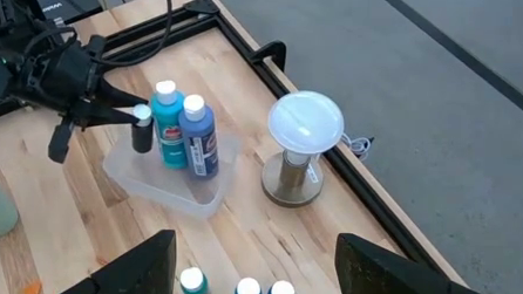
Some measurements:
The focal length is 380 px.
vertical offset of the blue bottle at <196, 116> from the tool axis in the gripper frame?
Move 4.0 centimetres down.
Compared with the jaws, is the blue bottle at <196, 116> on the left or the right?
Hmm, left.
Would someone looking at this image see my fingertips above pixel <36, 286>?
Yes.
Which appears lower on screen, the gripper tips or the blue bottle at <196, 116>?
The gripper tips are lower in the 2D image.
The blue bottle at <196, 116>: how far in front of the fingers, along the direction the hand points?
That'd be 40.4 centimetres.
